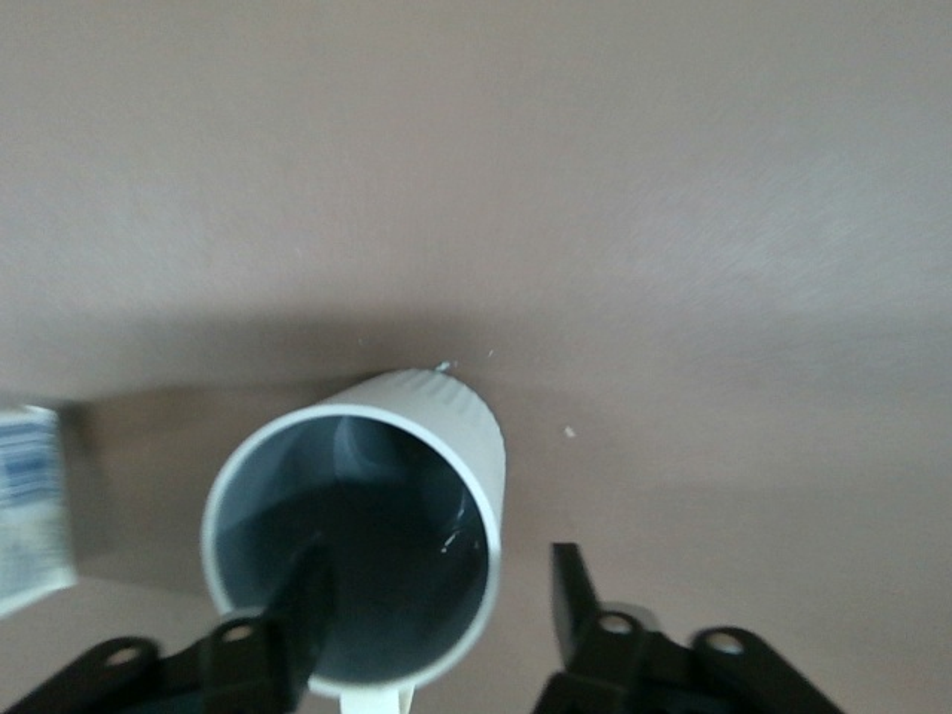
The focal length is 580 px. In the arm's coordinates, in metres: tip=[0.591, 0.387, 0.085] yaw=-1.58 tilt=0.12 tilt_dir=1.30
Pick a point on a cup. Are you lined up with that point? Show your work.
Cup: pixel (388, 469)
Going straight down, the gripper lands at: (471, 493)
Offset right in the picture ≈ -0.034 m
Offset up in the picture ≈ 0.010 m
Picture right, in the arm's axes = (cos(yaw), sin(yaw)) = (cos(-1.58), sin(-1.58)) = (-0.009, -1.000)
Picture up, in the arm's axes = (-sin(yaw), cos(yaw)) = (1.000, -0.009)
Move = offset right · picture right + offset up · picture up = -0.034 · (-0.009, -1.000) + 0.010 · (1.000, -0.009) = (0.010, 0.034) m
Target = tip + move = (0.591, 0.387) + (0.010, 0.034) = (0.601, 0.421) m
Length of the move = √(0.010² + 0.034²) = 0.035 m
Lined up (within 0.02 m)? 0.035 ≥ 0.02, so no
